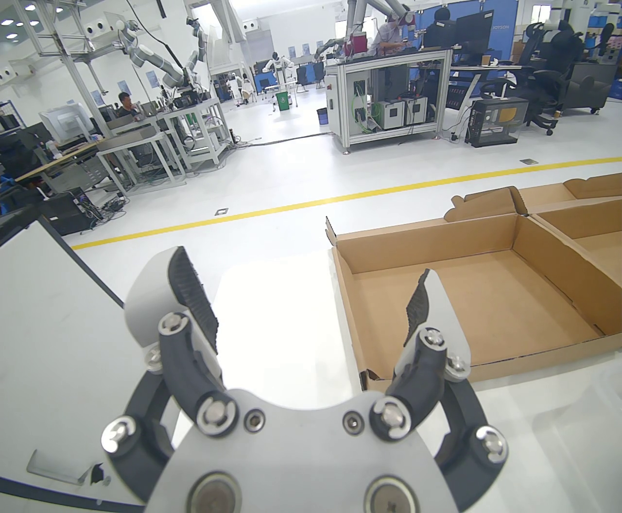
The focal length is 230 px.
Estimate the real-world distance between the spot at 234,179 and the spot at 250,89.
The distance is about 513cm.
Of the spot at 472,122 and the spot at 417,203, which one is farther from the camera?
Probably the spot at 472,122.
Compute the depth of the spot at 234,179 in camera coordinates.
Approximately 290cm.
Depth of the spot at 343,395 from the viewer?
Its depth is about 28cm.
